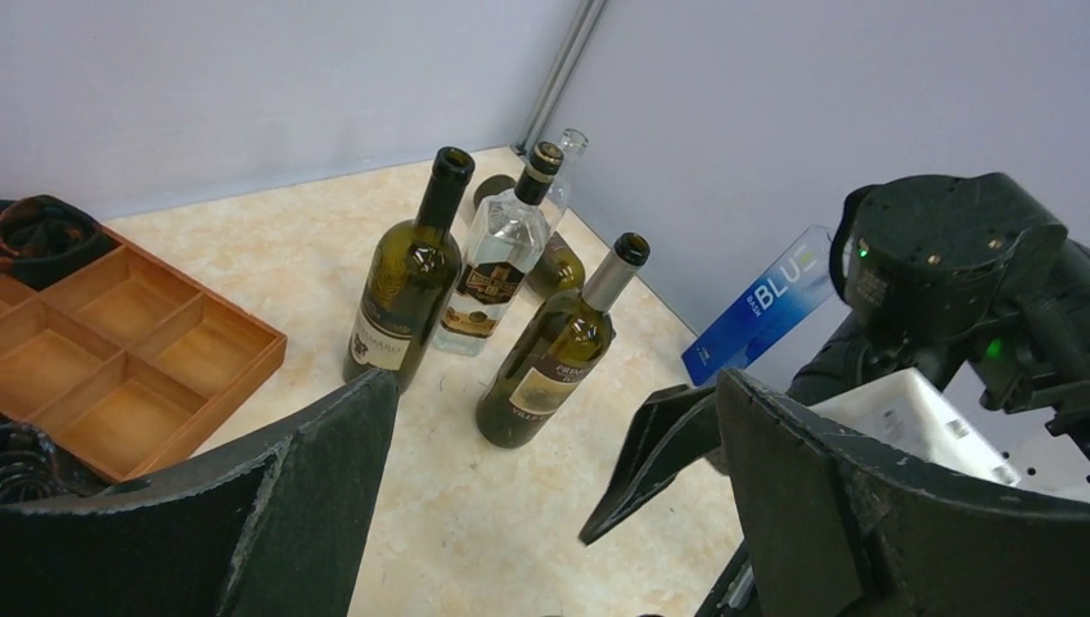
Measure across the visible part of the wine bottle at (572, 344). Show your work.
Actual size ≈ 6.9 cm
Edge pixels: (535, 315), (595, 363)
Size in pixels = √((595 - 535)² + (363 - 315)²) = 77 px
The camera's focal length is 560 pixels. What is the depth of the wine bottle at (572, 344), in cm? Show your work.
Depth = focal length · actual size / size in pixels = 560 · 6.9 / 77 = 50.2 cm
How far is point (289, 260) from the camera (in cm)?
65.0
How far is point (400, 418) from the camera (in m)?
0.581
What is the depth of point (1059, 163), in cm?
60.7
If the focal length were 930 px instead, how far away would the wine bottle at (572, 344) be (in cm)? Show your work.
Depth = focal length · actual size / size in pixels = 930 · 6.9 / 77 = 83.3 cm
